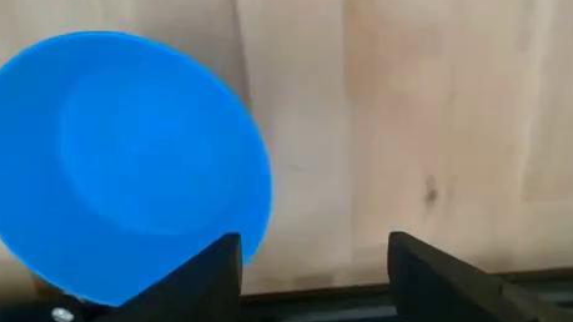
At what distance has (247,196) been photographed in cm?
18.6

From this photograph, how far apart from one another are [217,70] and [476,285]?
0.145 m

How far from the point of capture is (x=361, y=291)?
22.4 cm

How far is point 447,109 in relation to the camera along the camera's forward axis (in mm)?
196

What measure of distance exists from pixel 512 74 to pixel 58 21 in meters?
0.207

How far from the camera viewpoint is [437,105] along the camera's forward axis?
195 mm

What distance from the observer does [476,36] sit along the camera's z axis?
18.5cm

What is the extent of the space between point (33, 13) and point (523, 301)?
0.675 feet

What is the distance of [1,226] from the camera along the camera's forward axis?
0.165 metres

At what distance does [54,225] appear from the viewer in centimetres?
18.8

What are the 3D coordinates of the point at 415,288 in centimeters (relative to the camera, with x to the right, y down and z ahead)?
(2.8, 2.8, 8.8)

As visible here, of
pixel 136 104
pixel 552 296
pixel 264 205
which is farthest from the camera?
pixel 552 296

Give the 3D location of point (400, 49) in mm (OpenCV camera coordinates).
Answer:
(51, -50, 185)

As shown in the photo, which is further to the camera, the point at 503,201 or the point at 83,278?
the point at 503,201

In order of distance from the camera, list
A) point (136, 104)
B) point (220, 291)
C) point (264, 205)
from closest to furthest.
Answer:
point (220, 291) → point (264, 205) → point (136, 104)

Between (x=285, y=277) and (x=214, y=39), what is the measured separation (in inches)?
5.17

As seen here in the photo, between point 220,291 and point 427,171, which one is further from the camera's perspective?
point 427,171

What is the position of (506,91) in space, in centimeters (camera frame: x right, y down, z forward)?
(10.4, -3.3, 19.4)

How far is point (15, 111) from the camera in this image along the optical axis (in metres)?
0.165

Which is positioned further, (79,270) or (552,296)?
(552,296)

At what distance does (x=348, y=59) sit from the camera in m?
0.186

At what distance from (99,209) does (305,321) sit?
0.125 metres

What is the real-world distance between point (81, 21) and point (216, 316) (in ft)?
0.515
